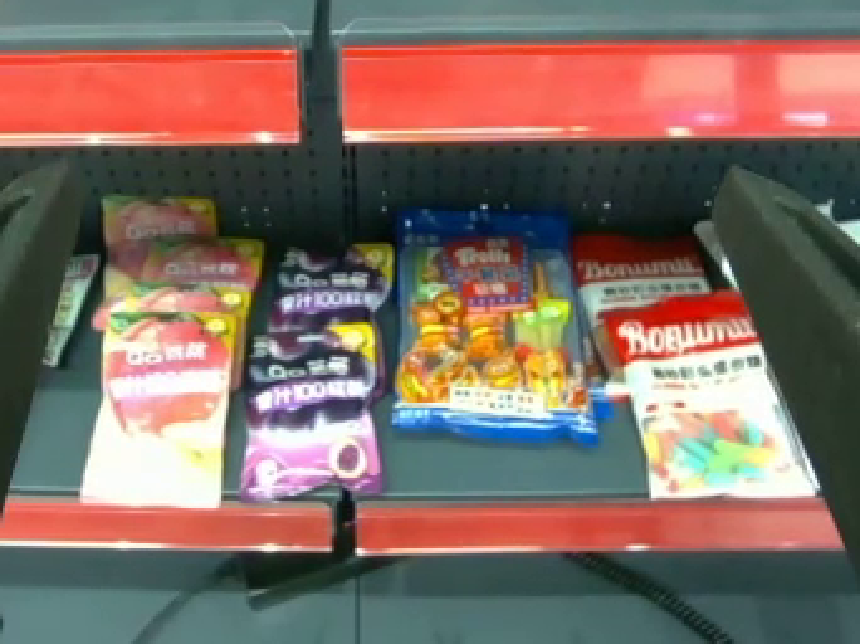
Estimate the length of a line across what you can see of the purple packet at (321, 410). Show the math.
Physical size ≈ 9.5 cm
Opposite edges: (249, 413), (367, 409)
Apparent size = √((367 - 249)² + (413 - 409)²) = 118 px
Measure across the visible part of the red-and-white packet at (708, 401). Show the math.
Physical size ≈ 16.5 cm
Opposite edges: (678, 296), (735, 495)
Apparent size = √((735 - 678)² + (495 - 296)²) = 207 px
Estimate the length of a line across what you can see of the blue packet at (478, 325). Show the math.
Physical size ≈ 14.5 cm
Opposite edges: (403, 323), (576, 328)
Apparent size = √((576 - 403)² + (328 - 323)²) = 173 px
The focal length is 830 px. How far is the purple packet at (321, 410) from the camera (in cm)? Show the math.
Distance = focal length × physical size / apparent size = 830 × 9.5 / 118 = 66.8 cm
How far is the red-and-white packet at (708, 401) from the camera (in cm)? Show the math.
Distance = focal length × physical size / apparent size = 830 × 16.5 / 207 = 66.2 cm
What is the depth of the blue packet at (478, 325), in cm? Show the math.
Distance = focal length × physical size / apparent size = 830 × 14.5 / 173 = 69.6 cm
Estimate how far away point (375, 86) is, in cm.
34.4
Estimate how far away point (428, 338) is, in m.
0.686
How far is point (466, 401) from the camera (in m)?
0.648
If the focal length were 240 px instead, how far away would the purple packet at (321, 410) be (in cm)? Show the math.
Distance = focal length × physical size / apparent size = 240 × 9.5 / 118 = 19.3 cm
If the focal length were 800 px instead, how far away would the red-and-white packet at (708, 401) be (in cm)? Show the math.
Distance = focal length × physical size / apparent size = 800 × 16.5 / 207 = 63.8 cm
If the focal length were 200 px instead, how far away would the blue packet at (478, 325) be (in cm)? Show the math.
Distance = focal length × physical size / apparent size = 200 × 14.5 / 173 = 16.8 cm
